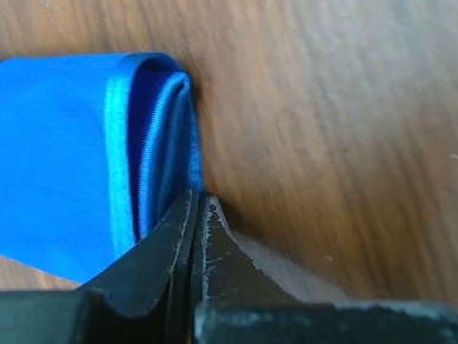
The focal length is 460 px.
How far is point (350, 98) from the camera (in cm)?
12.4
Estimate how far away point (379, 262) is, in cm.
12.5
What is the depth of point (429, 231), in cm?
11.8
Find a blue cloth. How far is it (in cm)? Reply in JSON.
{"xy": [61, 158], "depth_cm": 16.0}
